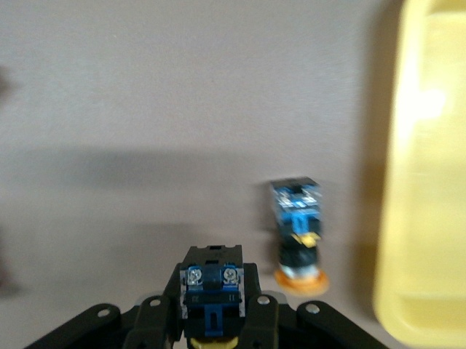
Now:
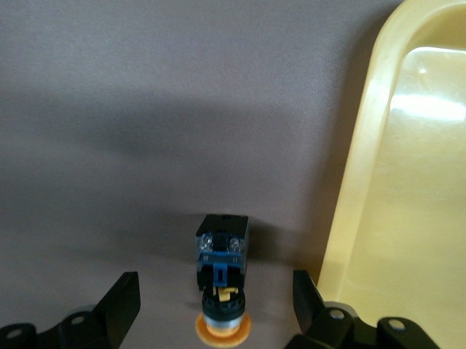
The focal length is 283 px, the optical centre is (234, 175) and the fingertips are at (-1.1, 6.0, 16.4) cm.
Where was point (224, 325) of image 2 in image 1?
[303, 270]
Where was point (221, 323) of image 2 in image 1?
[300, 269]
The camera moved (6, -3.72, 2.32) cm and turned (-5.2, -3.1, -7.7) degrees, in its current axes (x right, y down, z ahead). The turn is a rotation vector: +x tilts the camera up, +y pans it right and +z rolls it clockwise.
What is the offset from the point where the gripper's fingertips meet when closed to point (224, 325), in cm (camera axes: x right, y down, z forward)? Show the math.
In image 1: (303, 270)
Lens distortion: small
Corrected for the turn = (303, 270) rotated by (5.2, 3.1, 7.7) degrees = (306, 253)
Disparity in x = 306 - 224 = 82 px
Pixels from centre = 306 - 234 = 72 px
Depth = (focal length * move right - pixels from centre * move ahead) / disparity = (283 * 6 - 72 * 2.32) / 82 = (1698 - 167.04) / 82 = 1530.96 / 82 = 18.7 cm
Right of the camera = (x - centre x) * depth / focal length = (224 - 234) * 18.7 / 283 = -0.7 cm
Down from the camera = (y - centre y) * depth / focal length = (325 - 175) * 18.7 / 283 = 9.9 cm
From the fingertips = (right, down, depth) - fingertips = (-0.7, 9.9, 18.7) - (-1.1, 6.0, 16.4) = (0.4, 3.9, 2.3) cm
Between the fingers? no
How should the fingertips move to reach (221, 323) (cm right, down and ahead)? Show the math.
In image 1: (300, 269)
Lens distortion: small
Corrected for the turn = (300, 269) rotated by (5.2, 3.1, 7.7) degrees = (303, 251)
Disparity in x = 303 - 221 = 82 px
Pixels from centre = 303 - 234 = 69 px
Depth = (focal length * move right - pixels from centre * move ahead) / disparity = (283 * 6 - 69 * 2.32) / 82 = (1698 - 160.08) / 82 = 1537.92 / 82 = 18.8 cm
Right of the camera ~ -0.9 cm
Down from the camera ~ 10.0 cm
From the fingertips = (right, down, depth) - fingertips = (-0.9, 10.0, 18.8) - (-1.1, 6.0, 16.4) = (0.2, 4.0, 2.4) cm
Between the fingers? no
